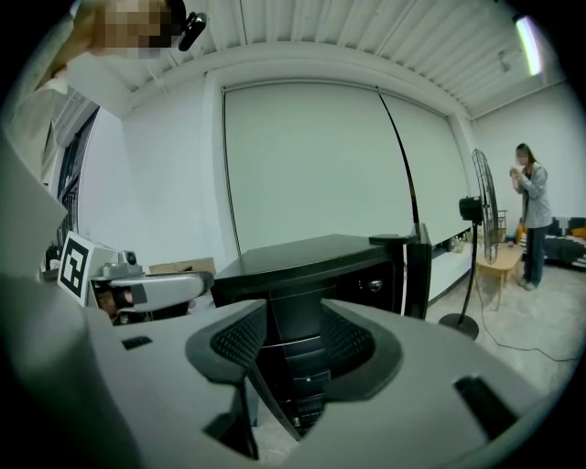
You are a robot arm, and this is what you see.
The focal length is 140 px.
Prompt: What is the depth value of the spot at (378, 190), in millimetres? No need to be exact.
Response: 1097 millimeters.

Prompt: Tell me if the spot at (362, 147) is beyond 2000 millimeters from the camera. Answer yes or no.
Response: No.

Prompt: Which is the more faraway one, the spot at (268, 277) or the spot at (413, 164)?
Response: The spot at (413, 164).

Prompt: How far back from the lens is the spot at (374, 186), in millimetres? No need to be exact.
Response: 1091 millimeters.

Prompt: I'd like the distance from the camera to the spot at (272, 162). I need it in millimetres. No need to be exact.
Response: 1010 millimeters.

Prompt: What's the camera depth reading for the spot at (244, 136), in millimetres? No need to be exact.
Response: 980 millimeters.

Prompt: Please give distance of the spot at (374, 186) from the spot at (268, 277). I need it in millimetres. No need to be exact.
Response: 1254 millimeters.

